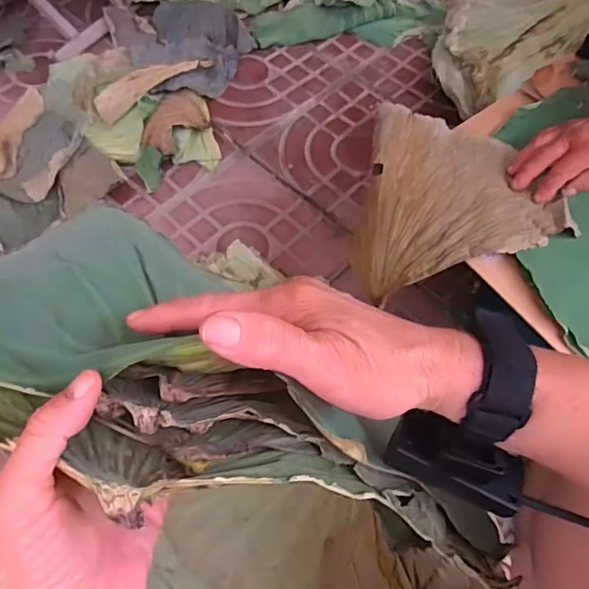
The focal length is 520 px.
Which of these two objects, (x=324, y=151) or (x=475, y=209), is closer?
(x=475, y=209)

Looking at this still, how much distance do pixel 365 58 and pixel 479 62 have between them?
0.244m

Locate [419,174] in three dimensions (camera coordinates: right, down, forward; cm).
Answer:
(15.7, -15.2, 65.6)

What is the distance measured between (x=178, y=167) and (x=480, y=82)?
612 mm

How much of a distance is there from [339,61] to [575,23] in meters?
0.458

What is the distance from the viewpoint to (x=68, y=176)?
909 millimetres

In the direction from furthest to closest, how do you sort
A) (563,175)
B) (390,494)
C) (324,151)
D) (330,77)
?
1. (330,77)
2. (324,151)
3. (563,175)
4. (390,494)

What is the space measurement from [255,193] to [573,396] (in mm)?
778

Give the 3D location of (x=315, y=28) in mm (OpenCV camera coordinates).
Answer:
(49, -617, 1202)

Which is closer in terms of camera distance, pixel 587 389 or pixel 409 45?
pixel 587 389

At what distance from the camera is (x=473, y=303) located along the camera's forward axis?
840 millimetres

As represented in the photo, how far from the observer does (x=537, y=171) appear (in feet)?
1.972

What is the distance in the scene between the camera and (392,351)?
23.8 centimetres

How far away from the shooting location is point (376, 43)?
119.6 cm

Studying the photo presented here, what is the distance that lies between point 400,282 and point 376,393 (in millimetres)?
378

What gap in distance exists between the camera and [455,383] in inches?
9.68

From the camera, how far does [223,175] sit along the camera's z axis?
0.974 m

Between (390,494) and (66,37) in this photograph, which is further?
(66,37)

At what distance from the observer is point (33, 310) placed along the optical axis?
0.294 meters

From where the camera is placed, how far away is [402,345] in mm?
242

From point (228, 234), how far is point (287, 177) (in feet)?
0.568

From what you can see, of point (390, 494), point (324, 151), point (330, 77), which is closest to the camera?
point (390, 494)

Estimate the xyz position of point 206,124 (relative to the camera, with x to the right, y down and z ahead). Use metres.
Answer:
(-0.172, -0.334, 1.013)
